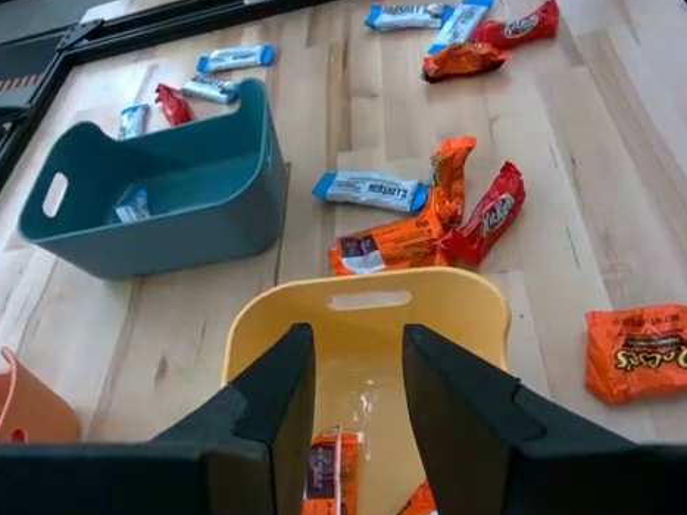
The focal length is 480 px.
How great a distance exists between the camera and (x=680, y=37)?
0.419m

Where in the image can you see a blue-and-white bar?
(133,208)

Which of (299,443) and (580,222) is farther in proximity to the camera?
(580,222)

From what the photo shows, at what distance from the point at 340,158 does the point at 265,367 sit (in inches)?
14.30

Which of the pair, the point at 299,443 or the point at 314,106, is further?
the point at 314,106

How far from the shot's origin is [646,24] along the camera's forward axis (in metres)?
0.438

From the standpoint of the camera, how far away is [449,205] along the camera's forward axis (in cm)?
35.1

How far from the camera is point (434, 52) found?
1.547ft

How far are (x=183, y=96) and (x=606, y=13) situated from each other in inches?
17.53

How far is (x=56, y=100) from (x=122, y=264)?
38.9 centimetres

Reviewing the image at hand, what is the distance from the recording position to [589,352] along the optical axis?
27.7 centimetres

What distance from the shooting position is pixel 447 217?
346 millimetres

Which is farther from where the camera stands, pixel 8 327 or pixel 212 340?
pixel 8 327

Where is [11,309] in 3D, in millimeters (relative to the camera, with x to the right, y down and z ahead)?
(-301, 47, 411)

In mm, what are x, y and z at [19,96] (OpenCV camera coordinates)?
(-1782, -888, 2505)

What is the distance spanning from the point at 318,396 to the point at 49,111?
561 millimetres

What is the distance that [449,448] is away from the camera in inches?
3.11

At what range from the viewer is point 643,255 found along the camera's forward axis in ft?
1.028
